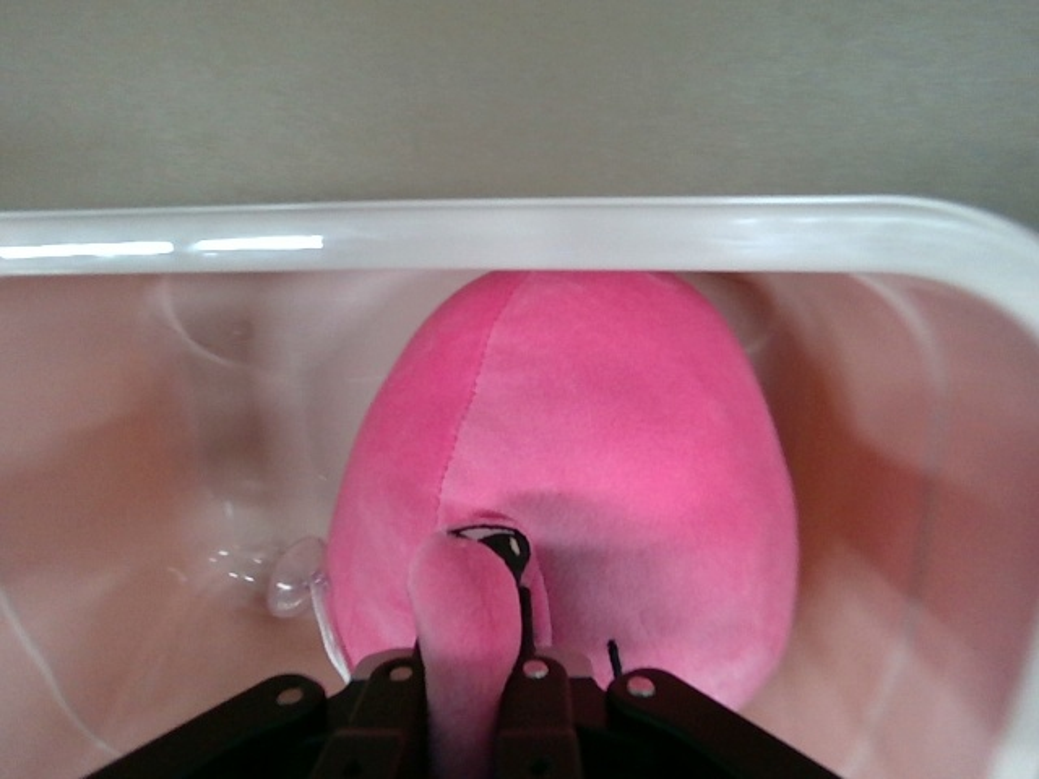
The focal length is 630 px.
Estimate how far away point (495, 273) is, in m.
0.20
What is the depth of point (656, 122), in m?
0.24
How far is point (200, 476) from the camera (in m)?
0.30
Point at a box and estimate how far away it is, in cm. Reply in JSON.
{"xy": [197, 356], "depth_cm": 28.5}
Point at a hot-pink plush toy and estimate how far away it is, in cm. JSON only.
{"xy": [582, 413], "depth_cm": 16.7}
